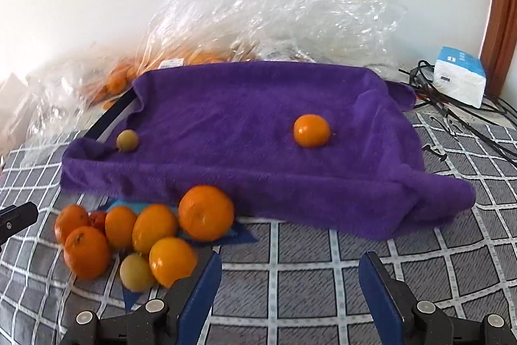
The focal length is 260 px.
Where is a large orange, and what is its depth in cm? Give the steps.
Position in the image: (205, 209)
Edge pixels: (186, 232), (225, 193)
Size in pixels = sqrt((225 - 186)^2 + (232 - 193)^2) = 55 px
Real size: about 3.8 cm
Depth = focal length * real size / size in pixels = 260 * 3.8 / 55 = 18.0 cm
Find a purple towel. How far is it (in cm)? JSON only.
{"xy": [216, 124], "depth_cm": 26.7}
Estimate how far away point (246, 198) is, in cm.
18.3
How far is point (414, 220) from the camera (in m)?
0.173
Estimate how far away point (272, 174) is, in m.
0.173
